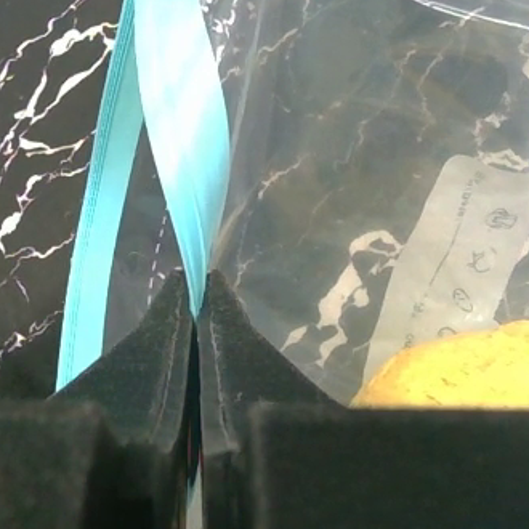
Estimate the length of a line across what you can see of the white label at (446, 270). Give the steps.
Actual size ≈ 4.5 cm
Opposite edges: (402, 249), (500, 297)
Size in the image = √((500 − 402)² + (297 − 249)²) = 109 px
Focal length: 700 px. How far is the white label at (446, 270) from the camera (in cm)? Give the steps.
Depth = focal length × actual size ÷ size in the image = 700 × 4.5 ÷ 109 = 28.9 cm
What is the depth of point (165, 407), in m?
0.08
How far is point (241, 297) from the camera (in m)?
0.32
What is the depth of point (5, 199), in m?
0.39
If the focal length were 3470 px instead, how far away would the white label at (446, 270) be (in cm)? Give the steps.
Depth = focal length × actual size ÷ size in the image = 3470 × 4.5 ÷ 109 = 143.3 cm
